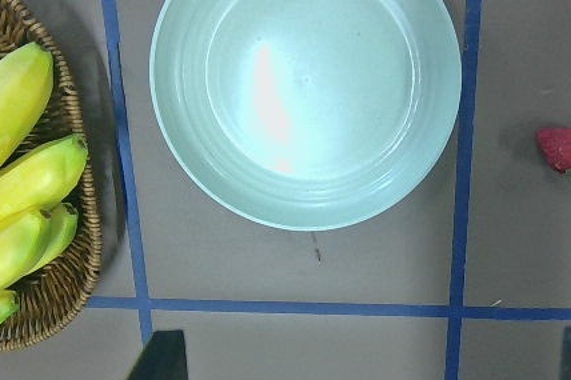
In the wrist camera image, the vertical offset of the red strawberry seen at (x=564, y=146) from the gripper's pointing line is 1.7 centimeters up.
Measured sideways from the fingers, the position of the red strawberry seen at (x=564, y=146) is 13.2 centimeters right.
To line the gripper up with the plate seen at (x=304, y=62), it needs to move 3.3 centimeters left.
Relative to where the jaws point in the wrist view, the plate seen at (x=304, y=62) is 6.9 centimeters up.
